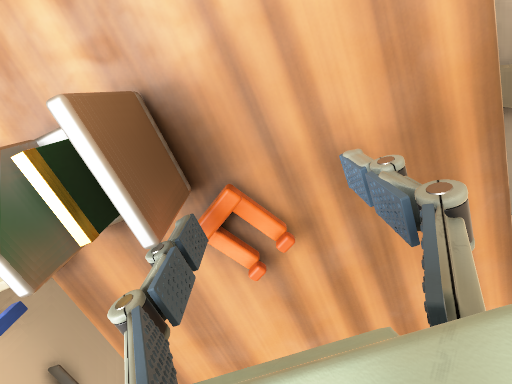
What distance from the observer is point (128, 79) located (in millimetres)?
180

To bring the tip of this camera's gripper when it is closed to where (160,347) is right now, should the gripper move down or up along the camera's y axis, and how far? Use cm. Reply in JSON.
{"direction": "down", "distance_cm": 4.8}

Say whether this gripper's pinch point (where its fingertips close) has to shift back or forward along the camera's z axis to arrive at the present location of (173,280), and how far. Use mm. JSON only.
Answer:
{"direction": "back", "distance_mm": 36}

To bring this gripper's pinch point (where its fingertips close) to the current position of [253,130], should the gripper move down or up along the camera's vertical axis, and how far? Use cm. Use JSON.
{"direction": "up", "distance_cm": 5.5}

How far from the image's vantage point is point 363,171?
0.14 meters

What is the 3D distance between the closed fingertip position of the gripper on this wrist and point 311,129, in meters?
0.07

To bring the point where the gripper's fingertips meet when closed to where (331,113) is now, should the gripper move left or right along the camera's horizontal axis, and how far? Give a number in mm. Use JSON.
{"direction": "right", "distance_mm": 44}

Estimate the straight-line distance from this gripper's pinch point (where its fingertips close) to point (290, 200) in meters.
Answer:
0.05

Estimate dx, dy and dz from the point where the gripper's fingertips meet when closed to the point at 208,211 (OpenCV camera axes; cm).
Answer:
(-4.5, 0.4, 3.2)

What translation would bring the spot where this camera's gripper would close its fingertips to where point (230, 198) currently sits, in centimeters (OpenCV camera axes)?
(-2.8, -0.6, 2.6)

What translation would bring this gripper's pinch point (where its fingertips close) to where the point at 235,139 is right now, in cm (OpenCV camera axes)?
(-2.4, -4.9, 2.5)

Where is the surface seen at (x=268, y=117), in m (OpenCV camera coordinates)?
(0.009, -0.053, 0.189)

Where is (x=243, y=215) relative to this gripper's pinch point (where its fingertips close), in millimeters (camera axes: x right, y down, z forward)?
(-19, 8, 35)

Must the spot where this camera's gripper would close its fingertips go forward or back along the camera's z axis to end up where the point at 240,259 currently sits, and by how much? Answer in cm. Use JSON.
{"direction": "forward", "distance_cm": 5.0}

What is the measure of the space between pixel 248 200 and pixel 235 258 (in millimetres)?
52

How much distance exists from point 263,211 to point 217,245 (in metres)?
0.05

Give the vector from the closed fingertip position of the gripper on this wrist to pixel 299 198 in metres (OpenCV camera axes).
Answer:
(0.025, -0.005, 0.043)

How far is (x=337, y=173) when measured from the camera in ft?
0.67

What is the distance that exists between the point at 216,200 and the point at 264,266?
0.07 m

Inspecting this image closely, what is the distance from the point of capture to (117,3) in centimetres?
16.4
